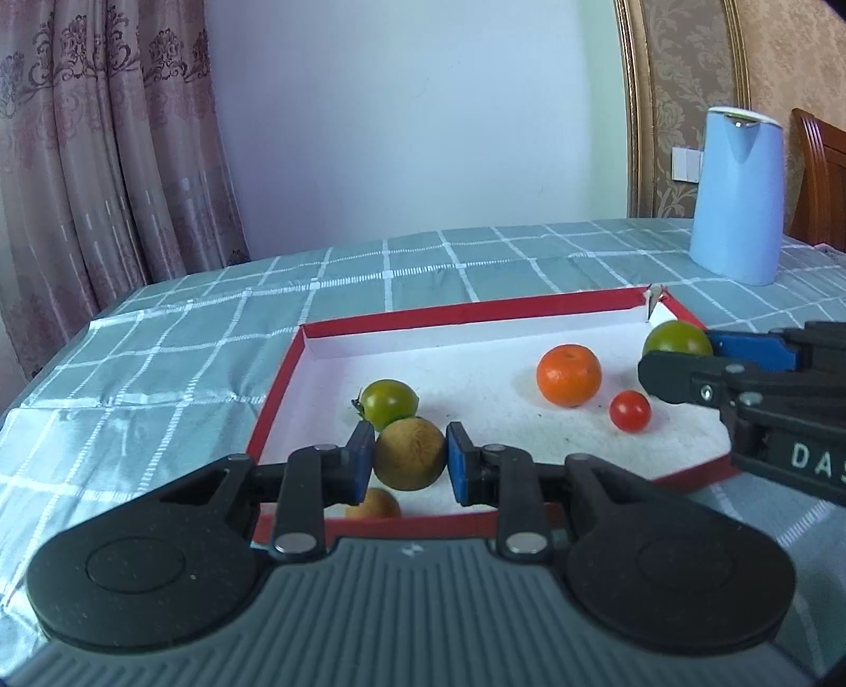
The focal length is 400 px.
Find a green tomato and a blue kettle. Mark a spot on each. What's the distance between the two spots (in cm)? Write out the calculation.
Green tomato: pixel (389, 403), depth ≈ 23.3 cm
Blue kettle: pixel (738, 194), depth ≈ 35.9 cm
Difference across the image ≈ 49.5 cm
Depth difference = 35.9 − 23.3 = 12.6 cm
Distance = √(difference across the image² + depth difference²) = √(49.5² + 12.6²) = 51.1 cm
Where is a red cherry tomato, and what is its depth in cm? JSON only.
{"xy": [630, 411], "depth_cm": 21.4}
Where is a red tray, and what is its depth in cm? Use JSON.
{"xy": [466, 313], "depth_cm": 32.4}
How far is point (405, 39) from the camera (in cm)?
87.8
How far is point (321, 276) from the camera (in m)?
0.515
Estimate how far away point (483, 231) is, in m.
0.624
